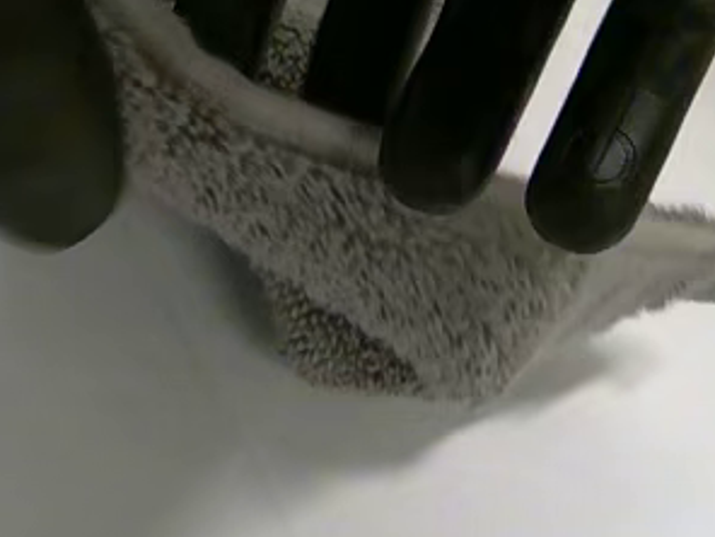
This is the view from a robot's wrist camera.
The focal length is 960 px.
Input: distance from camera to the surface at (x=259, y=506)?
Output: 17.7cm
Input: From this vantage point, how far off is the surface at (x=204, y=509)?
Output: 17.1cm
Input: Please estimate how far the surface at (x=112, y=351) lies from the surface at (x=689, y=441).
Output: 18.8cm
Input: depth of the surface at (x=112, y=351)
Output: 17.8cm
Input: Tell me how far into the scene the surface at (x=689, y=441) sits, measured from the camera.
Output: 29.2cm
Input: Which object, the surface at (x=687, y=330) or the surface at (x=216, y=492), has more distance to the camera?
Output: The surface at (x=687, y=330)
